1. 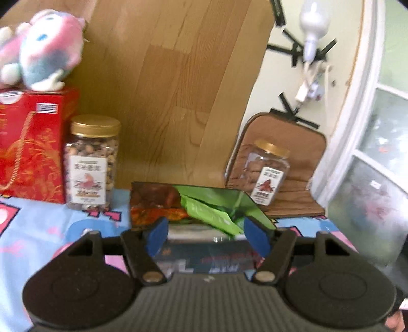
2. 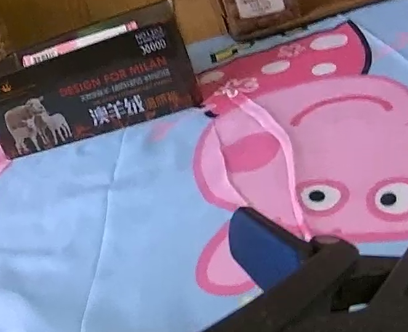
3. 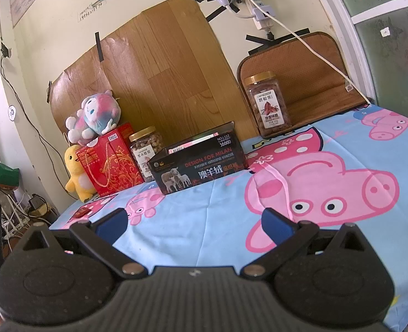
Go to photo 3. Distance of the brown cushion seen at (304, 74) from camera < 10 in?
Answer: Nope
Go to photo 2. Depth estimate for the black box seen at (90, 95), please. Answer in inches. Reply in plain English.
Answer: 15.6 in or so.
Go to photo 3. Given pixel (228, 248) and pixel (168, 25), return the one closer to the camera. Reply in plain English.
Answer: Closer: pixel (228, 248)
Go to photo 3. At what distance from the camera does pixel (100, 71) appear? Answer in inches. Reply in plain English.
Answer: Approximately 25.1 in.
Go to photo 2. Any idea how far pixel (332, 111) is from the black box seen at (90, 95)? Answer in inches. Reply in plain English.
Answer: Close to 8.2 in.
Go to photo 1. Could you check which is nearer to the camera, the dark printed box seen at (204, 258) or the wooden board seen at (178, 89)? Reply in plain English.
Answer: The dark printed box is nearer.
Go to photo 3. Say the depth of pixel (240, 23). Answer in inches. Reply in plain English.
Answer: Around 20.7 in.
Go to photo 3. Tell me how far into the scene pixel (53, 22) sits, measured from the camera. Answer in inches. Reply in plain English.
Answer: Somewhere near 22.1 in.
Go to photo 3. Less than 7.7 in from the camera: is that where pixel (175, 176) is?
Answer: Nope
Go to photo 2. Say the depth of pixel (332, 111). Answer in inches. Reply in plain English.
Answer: 13.1 in, roughly.
